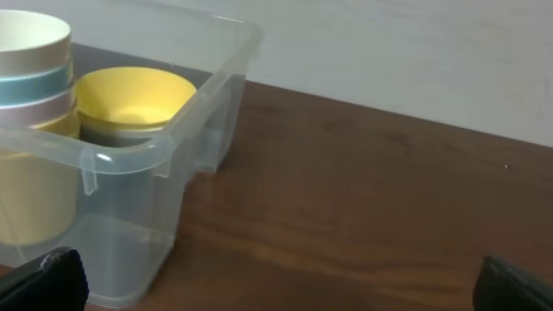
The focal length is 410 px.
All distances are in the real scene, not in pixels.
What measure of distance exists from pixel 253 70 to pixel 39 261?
54.5 centimetres

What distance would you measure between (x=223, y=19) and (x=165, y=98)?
9.9 cm

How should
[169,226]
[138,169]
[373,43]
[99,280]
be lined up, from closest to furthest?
[138,169] → [99,280] → [169,226] → [373,43]

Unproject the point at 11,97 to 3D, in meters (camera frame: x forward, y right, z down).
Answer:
(0.217, -0.143, -0.032)

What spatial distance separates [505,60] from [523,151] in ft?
0.426

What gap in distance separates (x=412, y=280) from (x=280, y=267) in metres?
0.108

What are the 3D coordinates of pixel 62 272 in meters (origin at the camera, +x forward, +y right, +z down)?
(0.089, -0.047, 0.026)

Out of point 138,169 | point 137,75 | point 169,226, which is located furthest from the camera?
point 137,75

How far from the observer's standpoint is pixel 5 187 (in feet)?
0.751

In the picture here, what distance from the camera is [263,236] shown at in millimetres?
351

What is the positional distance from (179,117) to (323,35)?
37.7 centimetres

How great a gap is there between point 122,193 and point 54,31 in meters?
0.124

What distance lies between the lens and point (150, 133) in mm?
352

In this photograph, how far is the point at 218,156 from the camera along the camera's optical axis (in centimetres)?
41.6

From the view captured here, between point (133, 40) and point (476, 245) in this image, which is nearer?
point (476, 245)

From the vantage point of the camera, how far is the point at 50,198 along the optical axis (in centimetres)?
22.6

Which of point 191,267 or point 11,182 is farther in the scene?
point 191,267

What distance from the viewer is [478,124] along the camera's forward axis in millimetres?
582

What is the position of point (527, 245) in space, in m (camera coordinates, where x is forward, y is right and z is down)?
(0.395, 0.242, 0.086)

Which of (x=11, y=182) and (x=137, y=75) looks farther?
(x=137, y=75)

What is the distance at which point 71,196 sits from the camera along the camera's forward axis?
0.717 feet

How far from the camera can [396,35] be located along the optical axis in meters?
0.541

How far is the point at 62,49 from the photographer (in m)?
0.232
